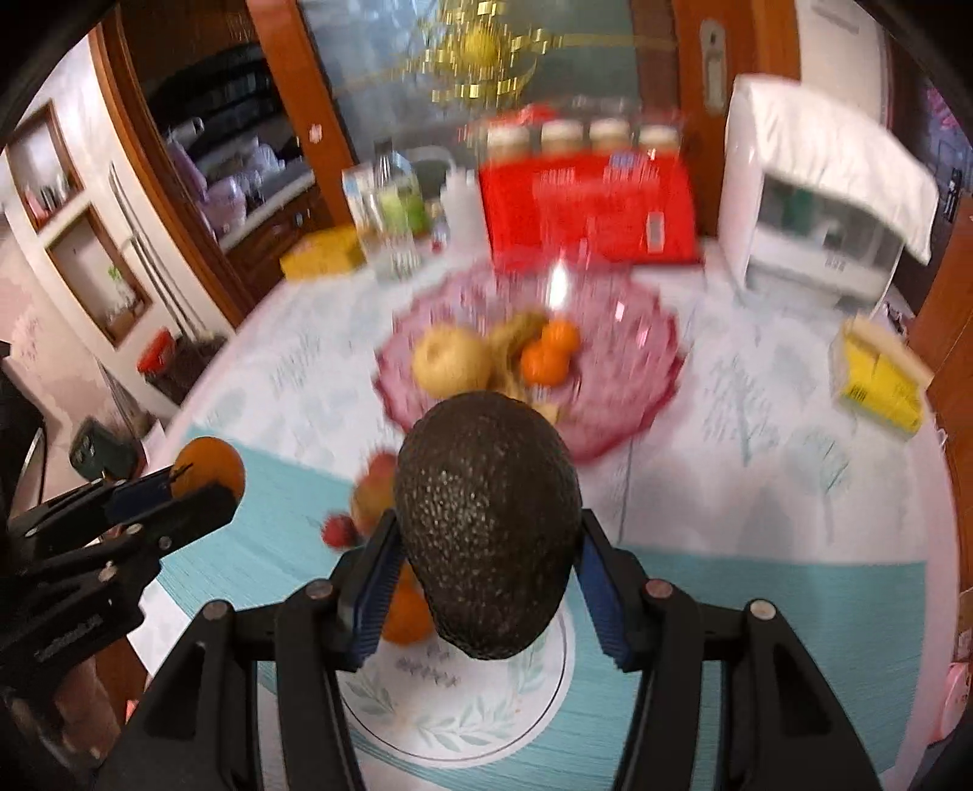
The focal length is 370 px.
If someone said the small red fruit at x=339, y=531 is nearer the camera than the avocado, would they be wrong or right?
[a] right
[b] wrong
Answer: b
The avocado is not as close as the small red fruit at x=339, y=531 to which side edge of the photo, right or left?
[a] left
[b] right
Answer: a
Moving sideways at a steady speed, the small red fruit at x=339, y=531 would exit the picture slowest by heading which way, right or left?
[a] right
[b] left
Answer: a
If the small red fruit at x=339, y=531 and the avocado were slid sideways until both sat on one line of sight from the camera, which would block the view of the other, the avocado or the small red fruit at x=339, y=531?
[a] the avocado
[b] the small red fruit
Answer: a
